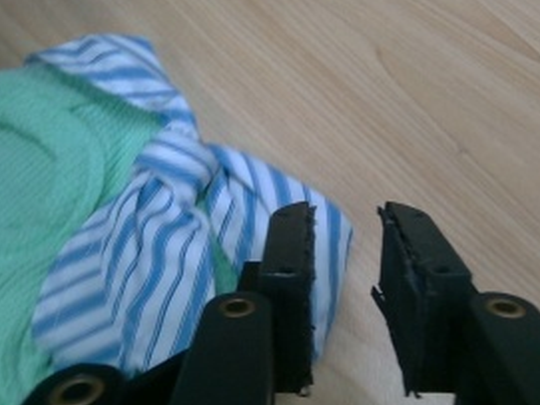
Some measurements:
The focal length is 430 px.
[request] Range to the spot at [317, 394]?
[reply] 5.3 inches
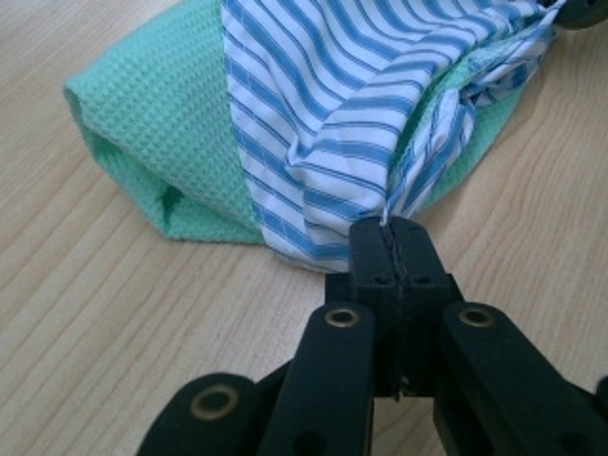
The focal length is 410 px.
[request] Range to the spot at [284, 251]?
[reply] 4.9 inches
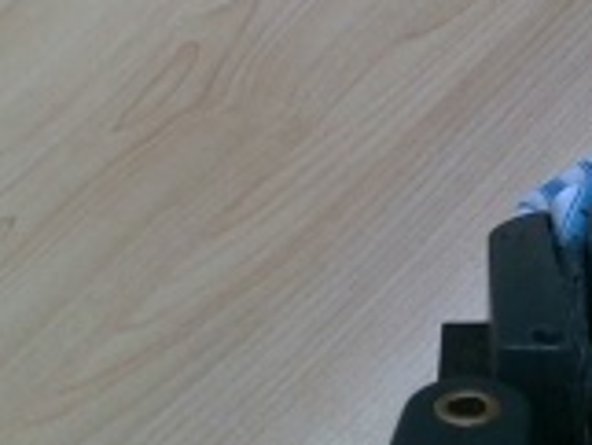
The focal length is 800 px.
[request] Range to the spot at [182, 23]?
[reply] 10.5 inches
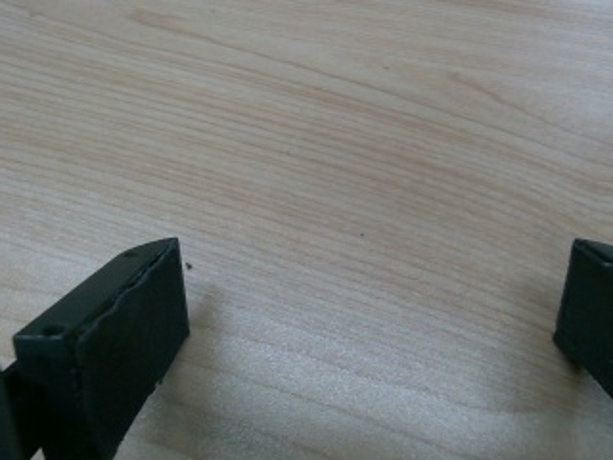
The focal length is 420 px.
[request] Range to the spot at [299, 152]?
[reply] 4.8 inches
